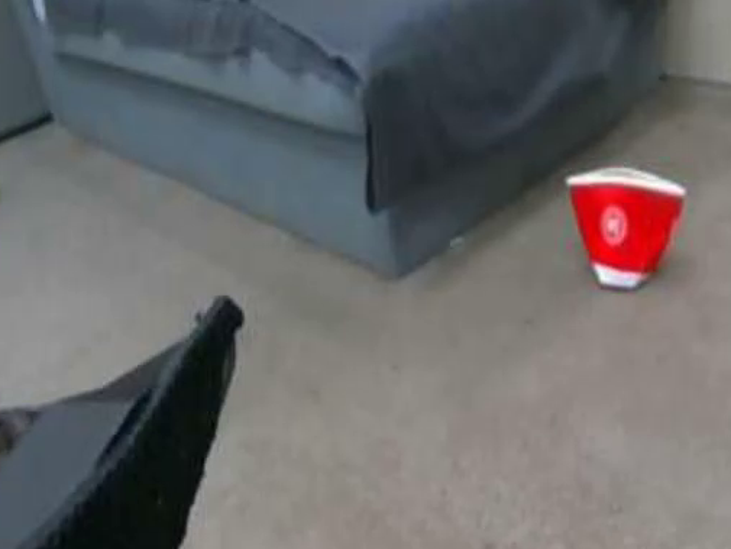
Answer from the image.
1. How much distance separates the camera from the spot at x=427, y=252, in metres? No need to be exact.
1.05 metres
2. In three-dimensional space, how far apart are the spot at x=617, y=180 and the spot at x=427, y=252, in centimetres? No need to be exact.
29 centimetres
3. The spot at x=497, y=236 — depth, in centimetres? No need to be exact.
107 centimetres
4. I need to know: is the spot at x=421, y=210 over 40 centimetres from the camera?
yes
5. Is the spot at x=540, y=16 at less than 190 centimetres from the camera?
yes
